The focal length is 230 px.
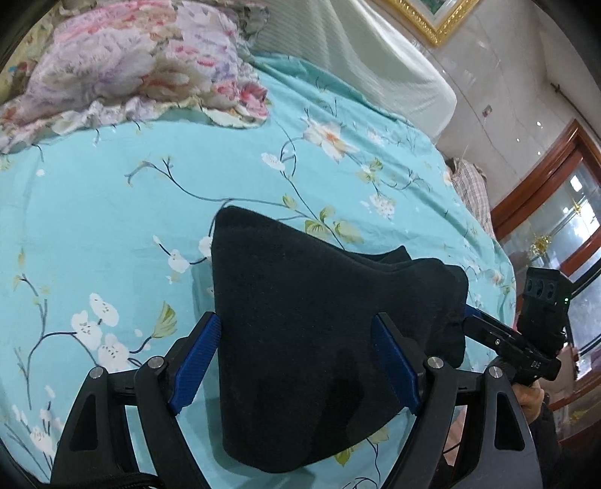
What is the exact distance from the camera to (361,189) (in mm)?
358

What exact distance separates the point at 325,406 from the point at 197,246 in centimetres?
15.3

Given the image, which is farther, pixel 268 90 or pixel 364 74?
pixel 364 74

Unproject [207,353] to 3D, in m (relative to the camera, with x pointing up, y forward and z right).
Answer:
(-0.046, 0.096, -0.041)

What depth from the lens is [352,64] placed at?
0.427 metres

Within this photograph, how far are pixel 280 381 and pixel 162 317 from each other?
0.302 ft

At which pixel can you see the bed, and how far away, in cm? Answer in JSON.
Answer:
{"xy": [113, 211], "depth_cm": 15.3}

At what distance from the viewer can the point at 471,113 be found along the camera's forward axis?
0.908 metres

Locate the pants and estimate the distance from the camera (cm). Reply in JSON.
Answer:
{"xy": [319, 339], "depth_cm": 13.2}

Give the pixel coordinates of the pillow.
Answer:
[132,68]

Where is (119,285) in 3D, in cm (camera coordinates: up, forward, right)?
(-2.3, 13.2, -12.8)

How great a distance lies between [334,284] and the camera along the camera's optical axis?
15.3 centimetres

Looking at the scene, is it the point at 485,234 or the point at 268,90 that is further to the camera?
the point at 485,234

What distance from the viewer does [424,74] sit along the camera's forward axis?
514mm

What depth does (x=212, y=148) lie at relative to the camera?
0.799 feet

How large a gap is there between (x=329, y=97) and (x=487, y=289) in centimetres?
56.6

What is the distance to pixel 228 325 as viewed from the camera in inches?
4.88

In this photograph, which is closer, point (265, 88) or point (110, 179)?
point (110, 179)

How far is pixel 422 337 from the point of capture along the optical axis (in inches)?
6.11

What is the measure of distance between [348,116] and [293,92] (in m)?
0.169
